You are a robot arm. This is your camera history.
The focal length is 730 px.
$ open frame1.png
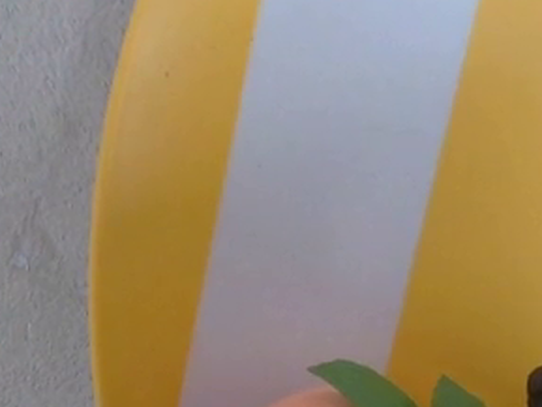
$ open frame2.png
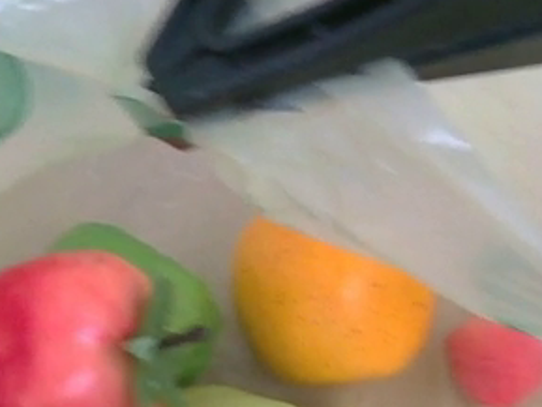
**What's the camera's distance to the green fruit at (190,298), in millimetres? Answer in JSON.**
{"answer_mm": 259}

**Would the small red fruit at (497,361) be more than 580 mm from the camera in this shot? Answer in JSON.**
{"answer": false}

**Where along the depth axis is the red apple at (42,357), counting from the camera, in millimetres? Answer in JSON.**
{"answer_mm": 191}

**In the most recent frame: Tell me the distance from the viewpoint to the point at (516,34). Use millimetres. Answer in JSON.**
{"answer_mm": 122}

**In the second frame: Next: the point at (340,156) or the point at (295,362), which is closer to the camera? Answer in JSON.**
{"answer": "point at (340,156)"}

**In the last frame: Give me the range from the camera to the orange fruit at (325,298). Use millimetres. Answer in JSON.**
{"answer_mm": 250}

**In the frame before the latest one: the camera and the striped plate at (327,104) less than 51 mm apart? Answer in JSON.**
{"answer": false}

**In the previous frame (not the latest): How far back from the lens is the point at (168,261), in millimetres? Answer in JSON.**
{"answer_mm": 107}

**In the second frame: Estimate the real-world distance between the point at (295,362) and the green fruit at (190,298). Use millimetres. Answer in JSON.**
{"answer_mm": 44}

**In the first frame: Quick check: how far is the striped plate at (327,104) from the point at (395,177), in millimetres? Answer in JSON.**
{"answer_mm": 13}

